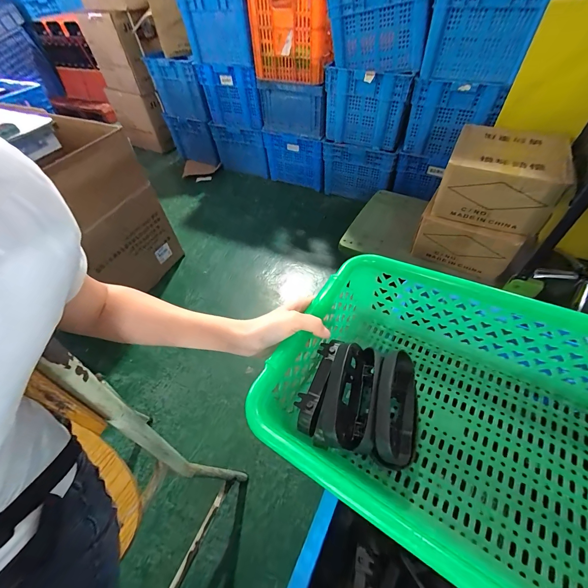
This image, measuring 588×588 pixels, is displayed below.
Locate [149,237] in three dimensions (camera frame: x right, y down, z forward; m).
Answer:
(-0.622, -0.245, 1.216)

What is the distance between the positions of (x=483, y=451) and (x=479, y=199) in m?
0.834

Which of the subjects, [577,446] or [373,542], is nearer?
[577,446]

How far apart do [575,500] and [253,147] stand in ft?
6.227

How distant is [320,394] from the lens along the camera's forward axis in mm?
311

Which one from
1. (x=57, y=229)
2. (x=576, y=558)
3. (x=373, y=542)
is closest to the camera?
(x=57, y=229)

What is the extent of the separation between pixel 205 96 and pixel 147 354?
144.1 cm

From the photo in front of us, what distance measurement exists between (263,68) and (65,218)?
5.137ft

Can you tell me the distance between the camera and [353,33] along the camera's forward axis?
115.3cm

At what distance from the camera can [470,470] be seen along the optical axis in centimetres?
28.4

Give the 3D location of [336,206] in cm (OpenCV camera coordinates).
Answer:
(26.0, -53.4, 172.7)

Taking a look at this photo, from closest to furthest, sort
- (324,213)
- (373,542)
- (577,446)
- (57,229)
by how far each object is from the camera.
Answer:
(57,229)
(577,446)
(373,542)
(324,213)

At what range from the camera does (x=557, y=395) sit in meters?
0.317

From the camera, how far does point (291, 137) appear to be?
1.559 m

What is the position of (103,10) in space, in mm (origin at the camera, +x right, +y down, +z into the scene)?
(-1068, -1592, 1583)

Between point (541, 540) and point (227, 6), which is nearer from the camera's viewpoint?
point (541, 540)

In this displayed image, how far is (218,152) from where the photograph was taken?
6.087 ft

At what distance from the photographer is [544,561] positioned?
23.7 cm

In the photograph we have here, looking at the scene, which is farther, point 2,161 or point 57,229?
point 57,229

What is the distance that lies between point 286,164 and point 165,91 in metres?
0.848

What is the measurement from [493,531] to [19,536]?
0.451m

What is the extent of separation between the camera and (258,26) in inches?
48.19

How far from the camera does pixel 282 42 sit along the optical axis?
1235 millimetres
